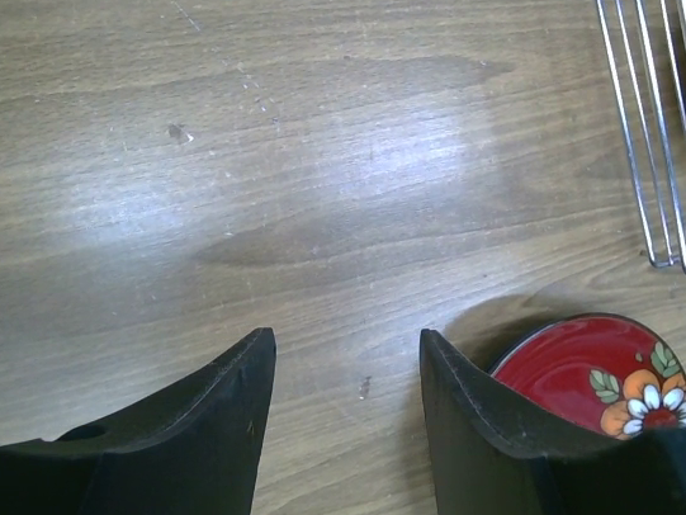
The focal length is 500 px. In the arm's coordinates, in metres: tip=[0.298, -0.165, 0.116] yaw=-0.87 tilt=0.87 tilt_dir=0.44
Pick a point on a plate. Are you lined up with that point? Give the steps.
Plate: at (599, 371)
Spot straight below the gripper: (295, 308)
Offset right in the image ≈ 0.164 m
Offset up in the image ≈ -0.038 m
Image right, in the arm's axes = (cos(yaw), sin(yaw)) = (cos(-0.87), sin(-0.87)) = (0.645, -0.764)
Image up, in the arm's axes = (-sin(yaw), cos(yaw)) = (0.764, 0.645)
Move = offset right × image right + offset up × image up = 0.164 × (0.645, -0.764) + (-0.038) × (0.764, 0.645) = (0.077, -0.150) m
Goal = tip + move = (0.298, -0.165) + (0.077, -0.150) = (0.375, -0.315) m
Distance to move = √(0.077² + (-0.150)²) = 0.169 m
Lined up (within 0.02 m)? 0.169 ≥ 0.02, so no
